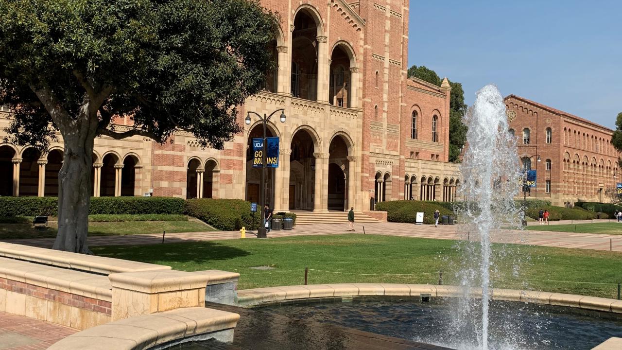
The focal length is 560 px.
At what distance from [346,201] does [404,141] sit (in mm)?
9696

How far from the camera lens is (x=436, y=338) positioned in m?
9.11

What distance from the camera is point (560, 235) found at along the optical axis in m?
34.9

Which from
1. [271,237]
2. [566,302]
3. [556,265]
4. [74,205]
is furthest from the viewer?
[271,237]

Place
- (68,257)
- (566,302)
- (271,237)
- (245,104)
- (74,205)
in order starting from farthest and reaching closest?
(245,104) > (271,237) > (74,205) > (566,302) > (68,257)

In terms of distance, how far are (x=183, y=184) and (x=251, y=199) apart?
34.9 feet

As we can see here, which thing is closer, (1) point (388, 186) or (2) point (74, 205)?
(2) point (74, 205)

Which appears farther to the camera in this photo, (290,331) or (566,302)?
(566,302)

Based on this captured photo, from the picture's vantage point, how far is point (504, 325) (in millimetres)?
10398

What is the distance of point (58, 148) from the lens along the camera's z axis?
30.5 metres

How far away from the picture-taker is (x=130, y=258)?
56.5ft

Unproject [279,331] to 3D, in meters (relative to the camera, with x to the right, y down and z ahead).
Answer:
(-0.44, 2.22, 7.87)

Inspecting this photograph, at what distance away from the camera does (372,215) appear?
46.3 m

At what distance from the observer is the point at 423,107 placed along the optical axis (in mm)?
59312

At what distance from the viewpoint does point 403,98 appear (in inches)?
2078

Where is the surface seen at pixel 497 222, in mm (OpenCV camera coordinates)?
(3635, 924, 10828)

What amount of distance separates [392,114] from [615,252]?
96.4ft

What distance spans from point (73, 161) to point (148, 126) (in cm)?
293

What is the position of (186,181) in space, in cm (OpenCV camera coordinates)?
(-778, 38, 3478)

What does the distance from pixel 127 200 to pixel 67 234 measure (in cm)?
1528

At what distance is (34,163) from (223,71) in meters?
23.9

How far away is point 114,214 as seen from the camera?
1176 inches

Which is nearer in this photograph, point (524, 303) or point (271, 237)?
point (524, 303)
